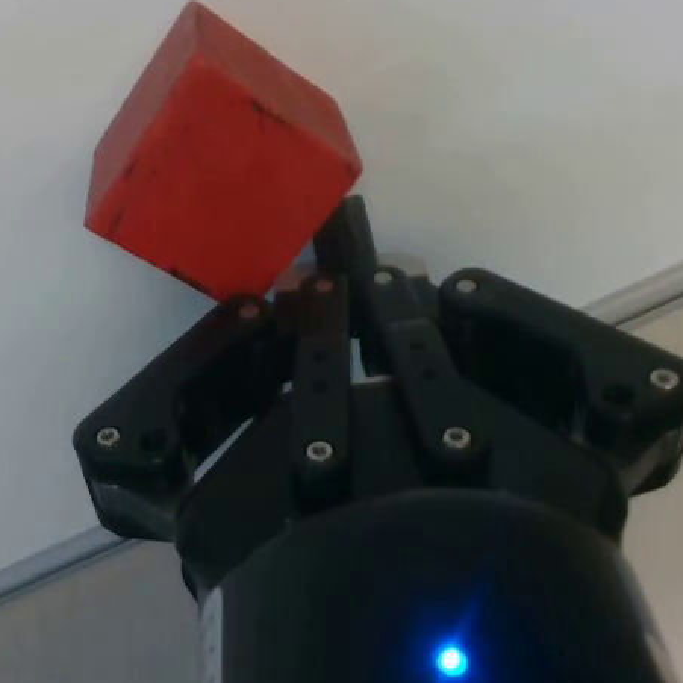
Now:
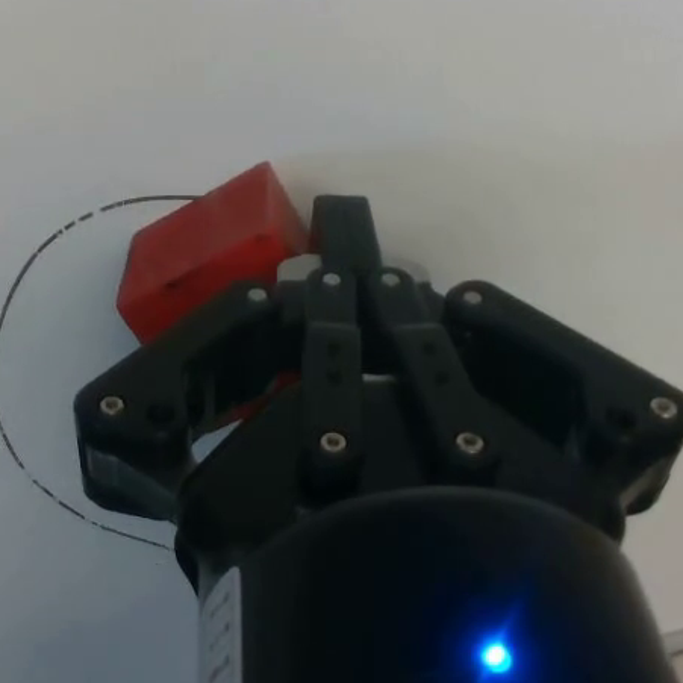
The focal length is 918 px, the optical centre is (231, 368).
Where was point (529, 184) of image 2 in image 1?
out of view
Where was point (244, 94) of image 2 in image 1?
out of view
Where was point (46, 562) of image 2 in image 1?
out of view
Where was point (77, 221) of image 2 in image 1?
out of view
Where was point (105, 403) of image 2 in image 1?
moved
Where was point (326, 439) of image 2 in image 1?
moved
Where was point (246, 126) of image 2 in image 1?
out of view
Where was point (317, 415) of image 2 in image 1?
moved
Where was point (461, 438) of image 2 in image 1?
moved
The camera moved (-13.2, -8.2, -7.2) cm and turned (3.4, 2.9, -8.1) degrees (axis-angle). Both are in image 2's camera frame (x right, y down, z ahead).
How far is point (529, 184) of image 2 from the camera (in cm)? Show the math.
Match in image 1: out of view, so can't triangulate
Estimated depth: about 28.1 cm
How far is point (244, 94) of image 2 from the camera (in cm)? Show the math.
Match in image 1: out of view, so can't triangulate
Estimated depth: about 26.5 cm
